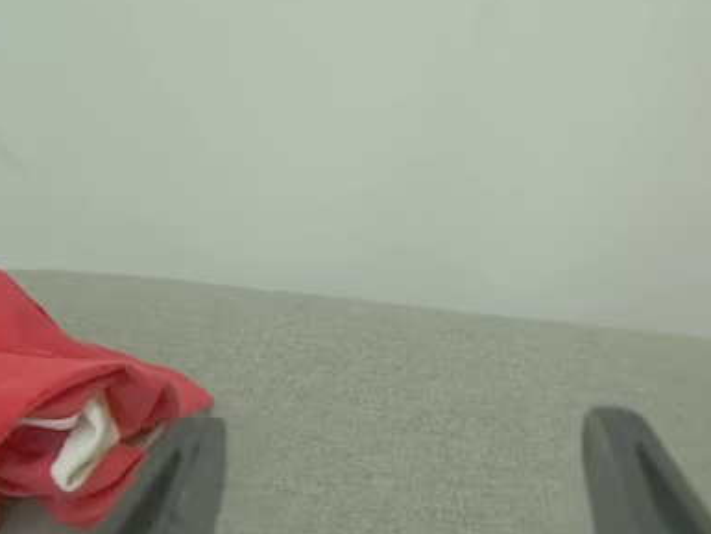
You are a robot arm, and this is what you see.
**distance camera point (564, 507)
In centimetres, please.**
~29 cm

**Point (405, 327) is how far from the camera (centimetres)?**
~43 cm

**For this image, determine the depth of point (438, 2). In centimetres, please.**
~57 cm

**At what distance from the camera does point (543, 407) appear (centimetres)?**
~36 cm

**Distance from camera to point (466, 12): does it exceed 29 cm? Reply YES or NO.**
YES

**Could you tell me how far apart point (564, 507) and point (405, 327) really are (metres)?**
~0.15 m

